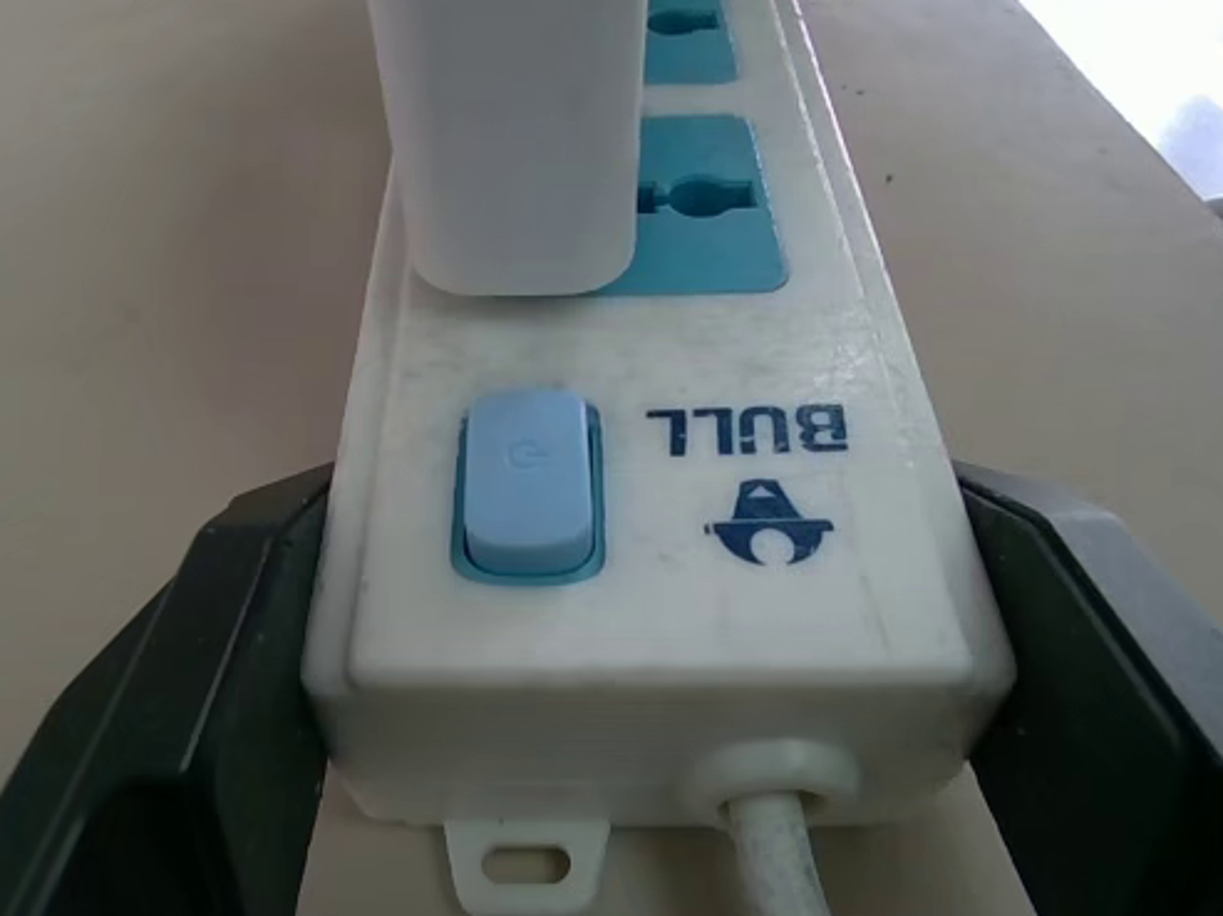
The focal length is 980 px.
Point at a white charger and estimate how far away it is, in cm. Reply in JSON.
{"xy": [497, 45], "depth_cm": 8.2}
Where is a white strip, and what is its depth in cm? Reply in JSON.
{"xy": [661, 564], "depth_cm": 8.4}
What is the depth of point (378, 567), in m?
0.083
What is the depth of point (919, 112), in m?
0.193
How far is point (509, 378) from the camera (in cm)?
9.7
